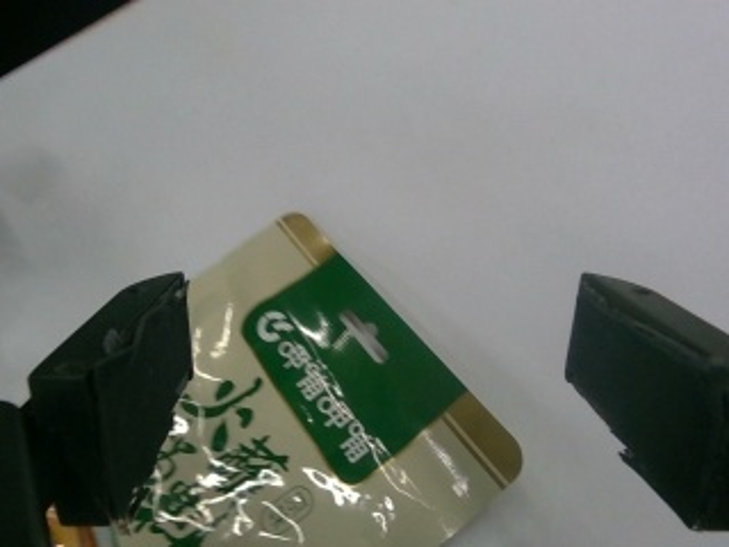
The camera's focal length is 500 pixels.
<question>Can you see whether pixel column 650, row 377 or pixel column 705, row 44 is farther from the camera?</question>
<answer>Pixel column 705, row 44.</answer>
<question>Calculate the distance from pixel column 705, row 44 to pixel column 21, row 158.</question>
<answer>Around 33.5 cm.</answer>
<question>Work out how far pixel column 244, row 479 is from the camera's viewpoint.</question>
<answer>Around 15.4 cm.</answer>
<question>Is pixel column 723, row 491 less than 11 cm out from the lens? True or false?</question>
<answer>True.</answer>
